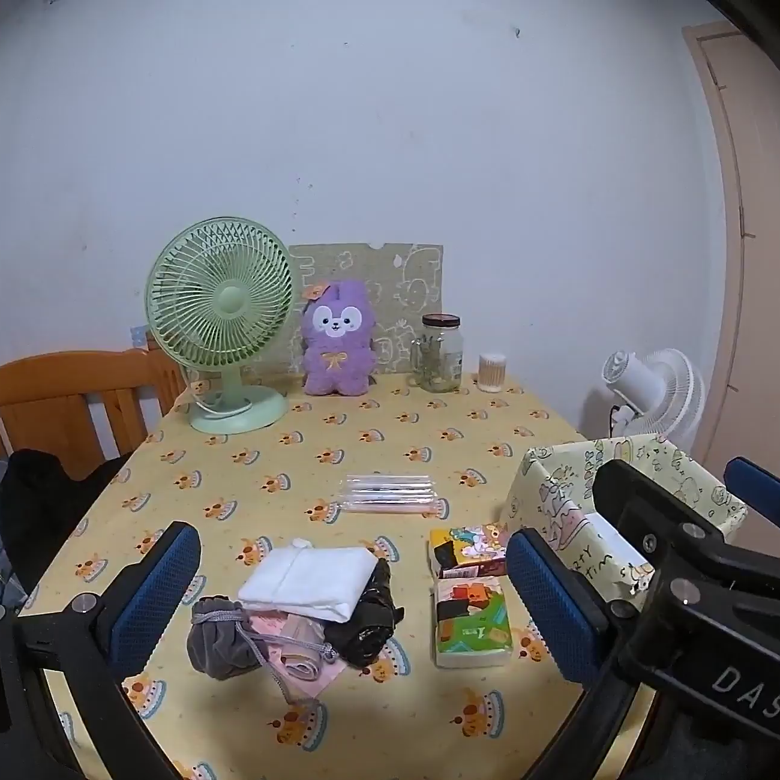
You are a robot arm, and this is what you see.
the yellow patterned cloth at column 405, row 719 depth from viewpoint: 181 millimetres
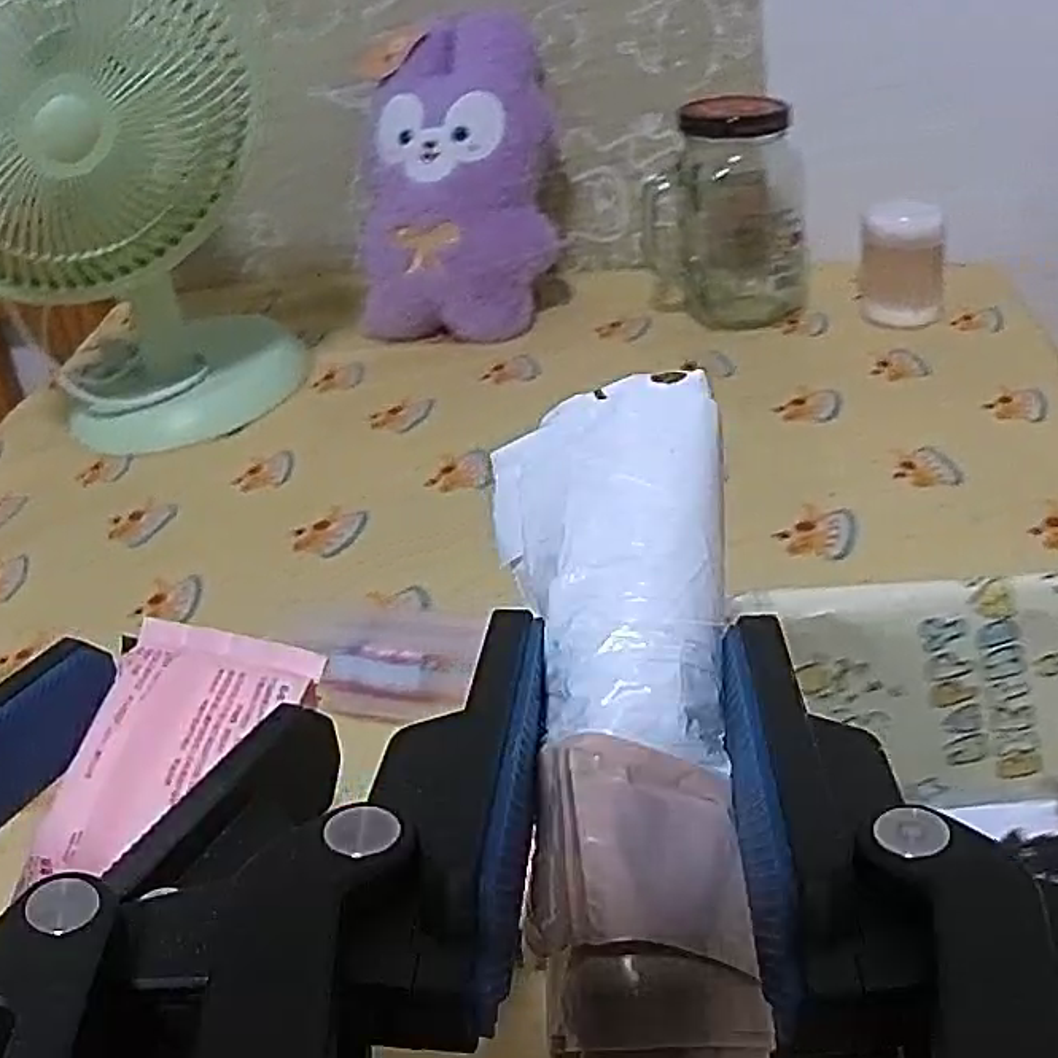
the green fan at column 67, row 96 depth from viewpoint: 418 millimetres
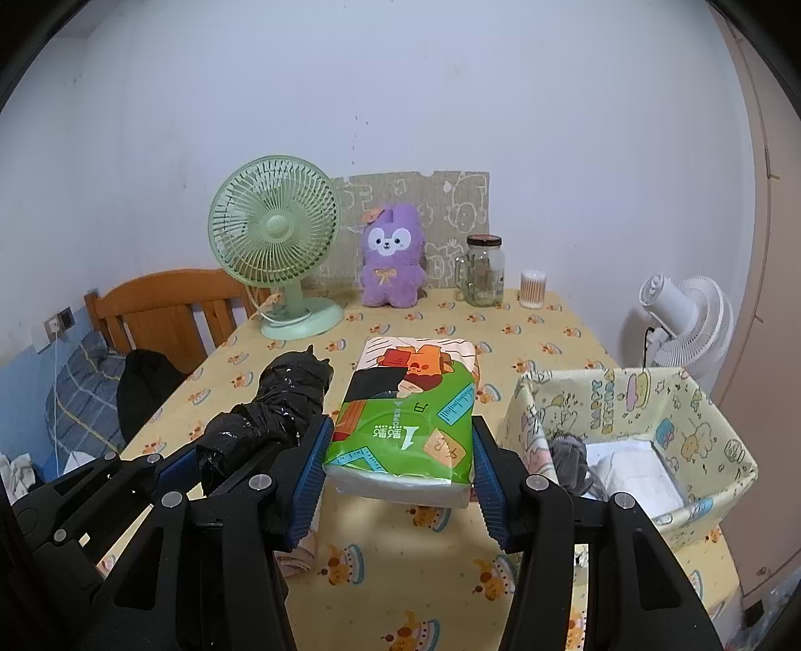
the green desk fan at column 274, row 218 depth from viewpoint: 404 millimetres
